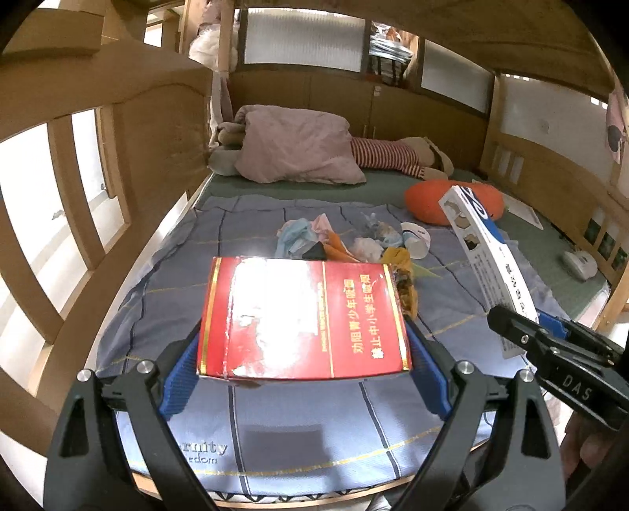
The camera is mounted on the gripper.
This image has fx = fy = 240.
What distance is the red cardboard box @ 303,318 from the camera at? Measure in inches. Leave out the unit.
3.8
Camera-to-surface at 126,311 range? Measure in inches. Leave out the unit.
12.9
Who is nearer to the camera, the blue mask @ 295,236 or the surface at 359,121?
blue mask @ 295,236
